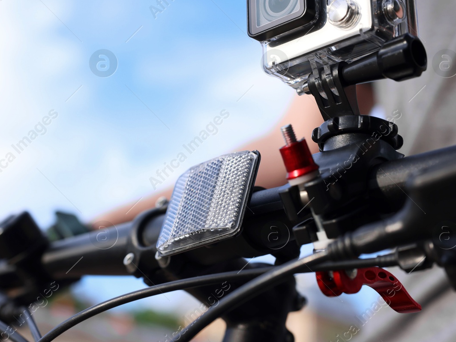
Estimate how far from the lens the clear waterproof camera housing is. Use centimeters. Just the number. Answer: 25.5
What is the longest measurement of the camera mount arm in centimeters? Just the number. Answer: 5.4
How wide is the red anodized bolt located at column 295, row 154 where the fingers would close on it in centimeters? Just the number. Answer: 1.1
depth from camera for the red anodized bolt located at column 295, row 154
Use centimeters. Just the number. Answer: 22.6
